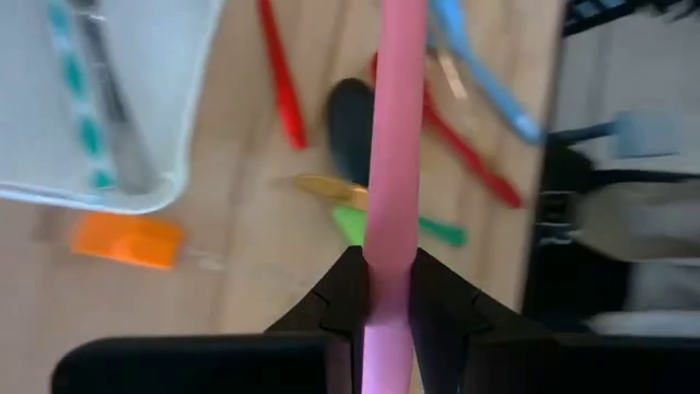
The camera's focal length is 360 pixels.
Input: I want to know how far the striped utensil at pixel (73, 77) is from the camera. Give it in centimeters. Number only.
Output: 20.6
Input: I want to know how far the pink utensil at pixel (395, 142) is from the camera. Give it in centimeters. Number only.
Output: 9.3
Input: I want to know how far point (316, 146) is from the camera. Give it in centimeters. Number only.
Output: 31.7
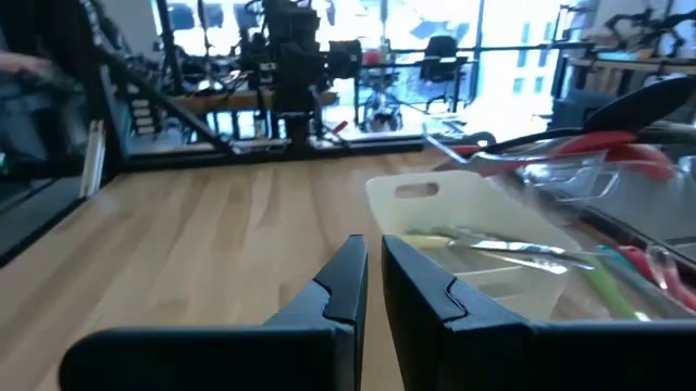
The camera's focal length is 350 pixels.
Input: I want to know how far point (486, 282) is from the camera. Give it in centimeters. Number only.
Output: 25.5
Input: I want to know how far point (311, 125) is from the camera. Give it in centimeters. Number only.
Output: 74.4
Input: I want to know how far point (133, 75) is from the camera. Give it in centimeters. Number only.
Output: 63.9
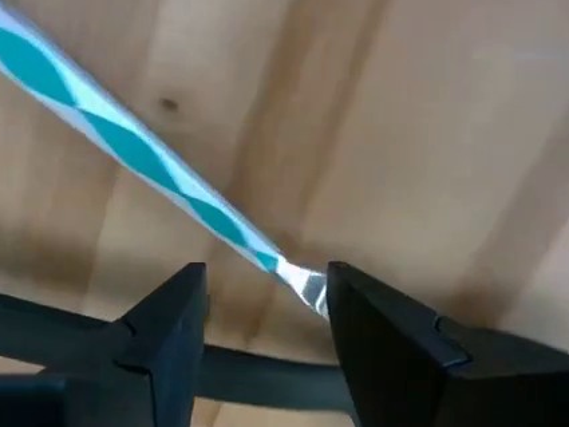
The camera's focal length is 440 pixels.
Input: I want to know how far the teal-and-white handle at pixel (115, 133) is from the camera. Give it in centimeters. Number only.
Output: 11.5
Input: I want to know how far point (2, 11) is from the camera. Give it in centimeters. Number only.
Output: 10.4
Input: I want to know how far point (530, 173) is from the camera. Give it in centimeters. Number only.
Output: 13.2
